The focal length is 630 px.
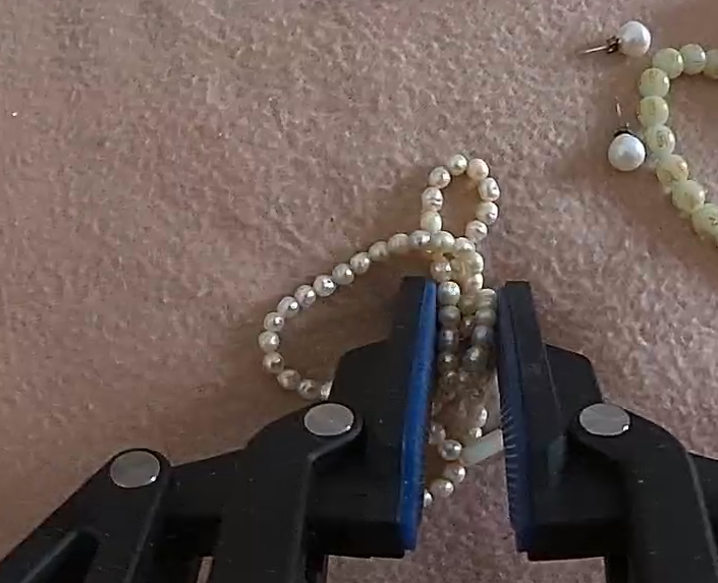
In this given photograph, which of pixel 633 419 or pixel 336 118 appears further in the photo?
pixel 336 118

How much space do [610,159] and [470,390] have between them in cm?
6.0

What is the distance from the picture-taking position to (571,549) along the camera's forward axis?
0.07m

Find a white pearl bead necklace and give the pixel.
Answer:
(359, 272)

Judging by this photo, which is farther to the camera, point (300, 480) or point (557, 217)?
point (557, 217)

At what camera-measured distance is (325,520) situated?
7.2 cm

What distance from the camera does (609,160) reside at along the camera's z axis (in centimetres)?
12.9

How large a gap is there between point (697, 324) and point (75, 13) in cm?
16.2

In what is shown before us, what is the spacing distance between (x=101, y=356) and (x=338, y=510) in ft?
0.23

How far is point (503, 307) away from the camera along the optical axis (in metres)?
0.11

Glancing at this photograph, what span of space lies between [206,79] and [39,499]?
9.8cm

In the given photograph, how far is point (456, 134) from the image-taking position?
0.13m

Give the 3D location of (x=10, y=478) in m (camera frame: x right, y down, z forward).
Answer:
(-0.074, 0.043, 0.115)

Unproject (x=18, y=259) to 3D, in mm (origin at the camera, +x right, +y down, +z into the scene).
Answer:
(-74, -3, 122)

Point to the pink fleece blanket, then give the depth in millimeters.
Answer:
(104, 58), 130 millimeters

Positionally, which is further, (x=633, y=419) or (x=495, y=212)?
(x=495, y=212)

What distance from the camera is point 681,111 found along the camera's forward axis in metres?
0.13

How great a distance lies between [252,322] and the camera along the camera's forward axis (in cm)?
12.2

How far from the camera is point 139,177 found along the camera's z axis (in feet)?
0.41
